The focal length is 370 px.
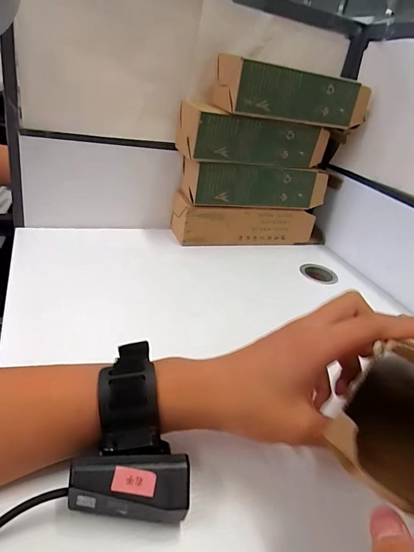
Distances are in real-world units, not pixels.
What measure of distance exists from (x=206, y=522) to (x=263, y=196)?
0.448 metres

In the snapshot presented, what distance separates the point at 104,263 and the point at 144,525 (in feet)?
1.301

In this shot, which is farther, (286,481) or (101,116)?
(101,116)

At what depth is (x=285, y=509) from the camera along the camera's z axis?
248 mm

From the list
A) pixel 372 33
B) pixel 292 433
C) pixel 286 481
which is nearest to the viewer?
pixel 292 433

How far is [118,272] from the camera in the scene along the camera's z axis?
1.888 ft

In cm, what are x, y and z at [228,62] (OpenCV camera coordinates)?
(2.7, -27.0, 46.1)

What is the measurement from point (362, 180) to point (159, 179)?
1.057 feet

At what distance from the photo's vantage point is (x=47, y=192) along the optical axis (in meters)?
0.574

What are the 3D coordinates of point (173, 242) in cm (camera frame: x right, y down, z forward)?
(-5.2, -5.2, 57.5)

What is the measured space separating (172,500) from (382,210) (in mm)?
570

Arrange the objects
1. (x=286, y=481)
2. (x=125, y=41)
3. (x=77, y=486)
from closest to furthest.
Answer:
(x=77, y=486)
(x=286, y=481)
(x=125, y=41)

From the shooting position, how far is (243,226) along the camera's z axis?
0.593 metres

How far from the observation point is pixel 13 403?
23.2 centimetres

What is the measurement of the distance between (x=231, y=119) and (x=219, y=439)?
0.387 m

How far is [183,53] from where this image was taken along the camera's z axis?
1.629 ft

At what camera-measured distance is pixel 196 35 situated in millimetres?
484

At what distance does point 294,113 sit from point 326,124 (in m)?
0.063

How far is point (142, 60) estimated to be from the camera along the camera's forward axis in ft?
1.602

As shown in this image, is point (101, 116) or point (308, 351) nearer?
point (308, 351)

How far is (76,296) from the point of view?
1.856ft

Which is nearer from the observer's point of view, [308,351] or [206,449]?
[308,351]

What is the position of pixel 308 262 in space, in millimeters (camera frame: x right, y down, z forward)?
(164, -22, 594)
